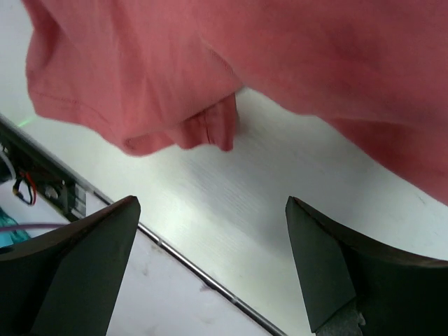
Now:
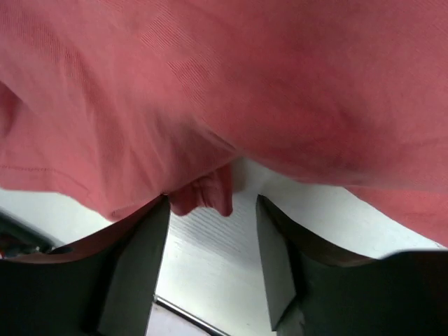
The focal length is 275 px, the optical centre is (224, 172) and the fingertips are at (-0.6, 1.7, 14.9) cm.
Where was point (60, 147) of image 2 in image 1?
[90, 80]
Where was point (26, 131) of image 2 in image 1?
[62, 62]
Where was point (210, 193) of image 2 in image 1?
[214, 130]
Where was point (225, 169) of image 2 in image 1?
[228, 102]
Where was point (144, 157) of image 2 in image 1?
[158, 85]
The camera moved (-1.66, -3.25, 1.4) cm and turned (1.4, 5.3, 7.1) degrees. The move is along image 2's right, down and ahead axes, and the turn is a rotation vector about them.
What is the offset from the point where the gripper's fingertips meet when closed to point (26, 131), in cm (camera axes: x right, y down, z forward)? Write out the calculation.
Same point in image 1: (62, 62)
Lens distortion: small
With the camera's turn undone = (62, 62) rotated by (-1.4, -5.3, -7.1) degrees = (14, 86)
Parallax in y = 86 - 131 = -45 px
Pixels from centre = 86 - 172 = -86 px
Depth = (focal length * move down - pixels from centre * move ahead) / parallax = (275 * (-3.25) - (-86) * 1.4) / (-45) = (-893.75 - (-120.4)) / (-45) = -773.35 / (-45) = 17.2 cm
Right of the camera ≈ -12.6 cm
Down from the camera ≈ -2.6 cm
From the fingertips = (right, down, depth) - fingertips = (-12.6, -2.6, 17.2) - (-0.6, 1.7, 14.9) = (-12.0, -4.3, 2.3) cm
If I closed now, would that point be between the fingertips? no
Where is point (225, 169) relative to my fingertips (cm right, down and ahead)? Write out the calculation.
Same point in image 1: (228, 102)
Lens distortion: small
With the camera's turn undone = (228, 102) rotated by (-1.4, -5.3, -7.1) degrees = (194, 110)
Parallax in y = 110 - 169 = -59 px
Pixels from centre = 110 - 172 = -62 px
Depth = (focal length * move down - pixels from centre * move ahead) / parallax = (275 * (-3.25) - (-62) * 1.4) / (-59) = (-893.75 - (-86.8)) / (-59) = -806.95 / (-59) = 13.7 cm
Right of the camera = (x - centre x) * depth / focal length = (225 - 224) * 13.7 / 275 = 0.0 cm
Down from the camera = (y - centre y) * depth / focal length = (169 - 172) * 13.7 / 275 = -0.1 cm
From the fingertips = (right, down, depth) - fingertips = (0.0, -0.1, 13.7) - (-0.6, 1.7, 14.9) = (0.6, -1.8, -1.2) cm
If I closed now, would that point be between the fingertips? no
